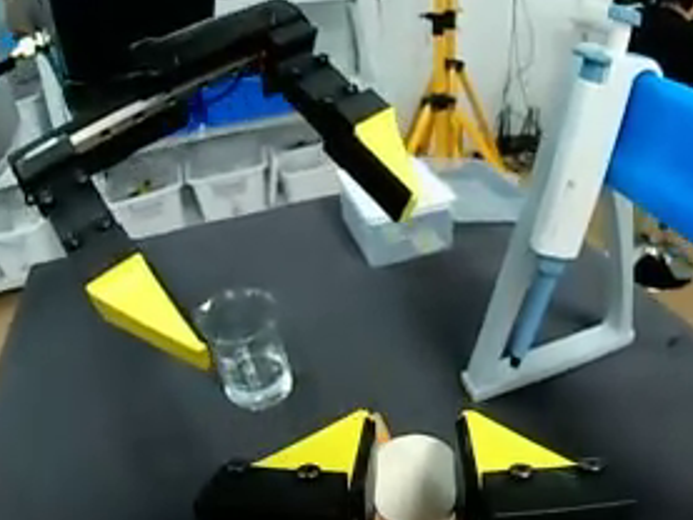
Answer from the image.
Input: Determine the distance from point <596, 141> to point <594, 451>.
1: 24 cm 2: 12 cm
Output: 1: 24 cm
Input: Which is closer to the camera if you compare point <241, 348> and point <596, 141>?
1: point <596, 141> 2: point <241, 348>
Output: 1: point <596, 141>
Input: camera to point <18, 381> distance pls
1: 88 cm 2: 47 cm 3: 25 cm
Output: 2: 47 cm
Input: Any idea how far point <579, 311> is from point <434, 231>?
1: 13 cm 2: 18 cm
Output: 2: 18 cm
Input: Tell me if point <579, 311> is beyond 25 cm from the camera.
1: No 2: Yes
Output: 2: Yes
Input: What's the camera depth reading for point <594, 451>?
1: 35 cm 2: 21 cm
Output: 1: 35 cm
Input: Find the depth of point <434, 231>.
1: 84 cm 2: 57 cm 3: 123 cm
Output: 2: 57 cm
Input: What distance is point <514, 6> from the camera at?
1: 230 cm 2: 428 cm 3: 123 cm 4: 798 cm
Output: 1: 230 cm
